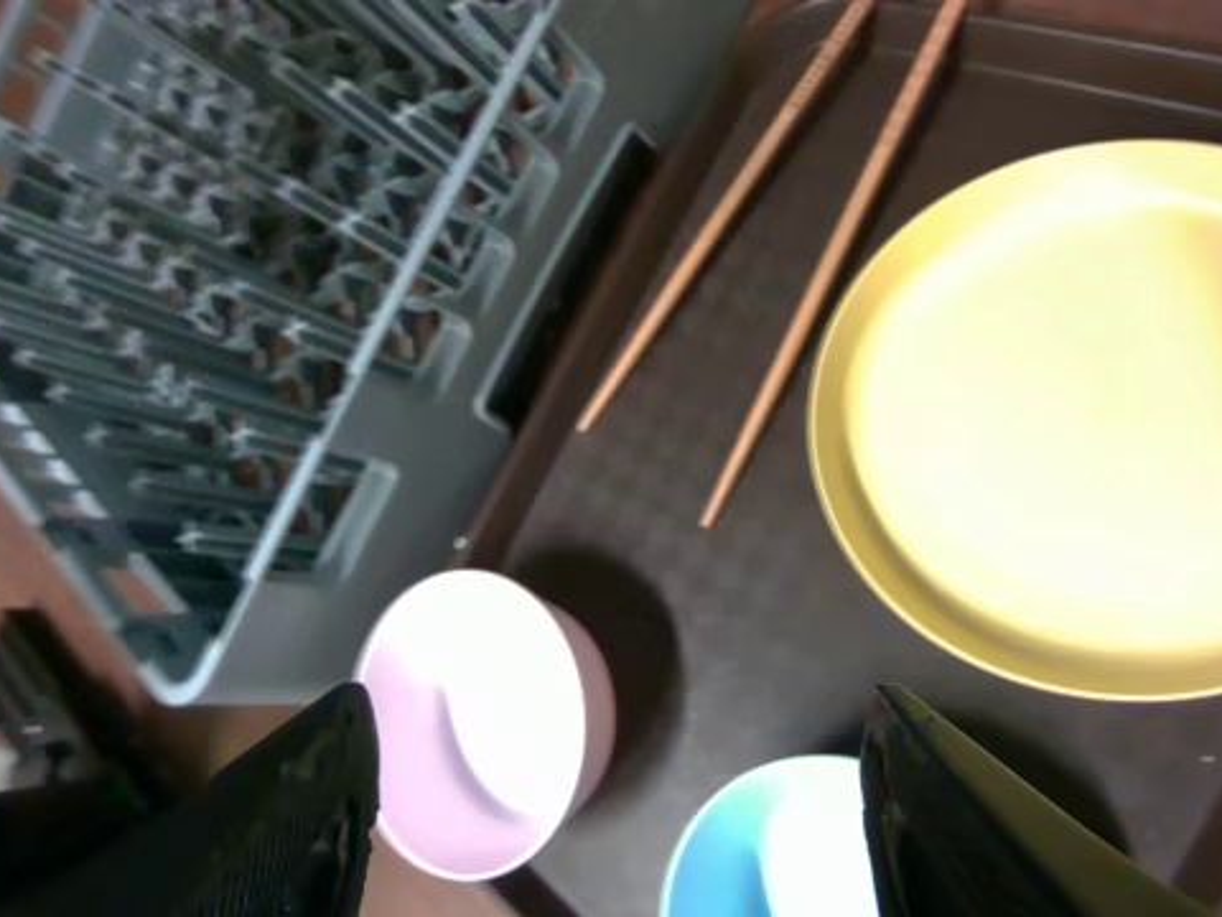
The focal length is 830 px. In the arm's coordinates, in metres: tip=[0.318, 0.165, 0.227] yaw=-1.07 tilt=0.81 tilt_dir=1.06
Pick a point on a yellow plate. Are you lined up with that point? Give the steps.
Yellow plate: pixel (1121, 396)
Going straight down, the gripper lands at: (928, 692)
Offset right in the image: about 0.070 m
Offset up in the image: about 0.099 m
Image right, in the arm's axes = (cos(yaw), sin(yaw)) = (cos(-1.07), sin(-1.07)) = (0.480, -0.877)
Image up, in the arm's axes = (-sin(yaw), cos(yaw)) = (0.877, 0.480)
Move = offset right * image right + offset up * image up = 0.070 * (0.480, -0.877) + 0.099 * (0.877, 0.480) = (0.120, -0.014) m
New position = tip + move = (0.318, 0.165) + (0.120, -0.014) = (0.438, 0.151) m
Distance to move = sqrt(0.120^2 + (-0.014)^2) = 0.121 m
Lined up (within 0.02 m)? 0.121 >= 0.02, so no
